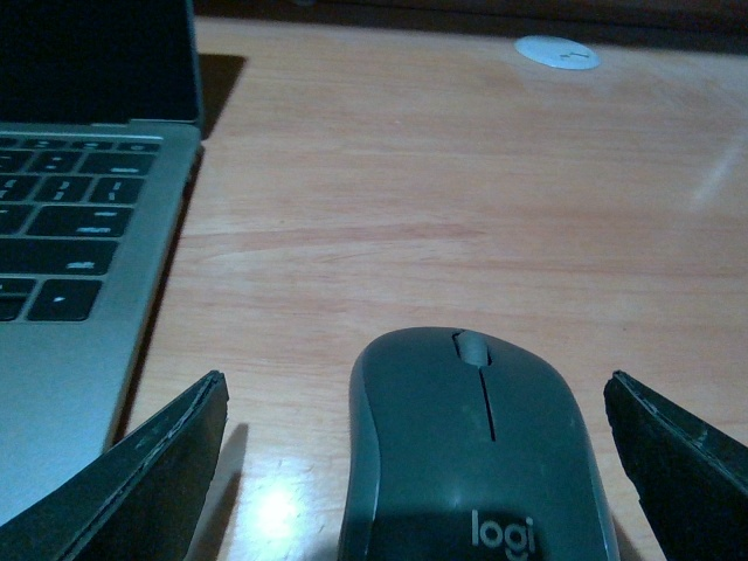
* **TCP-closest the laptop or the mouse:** The mouse
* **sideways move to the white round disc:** Right: 138 millimeters
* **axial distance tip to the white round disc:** 341 millimeters
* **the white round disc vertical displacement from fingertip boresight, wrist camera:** Up: 46 millimeters
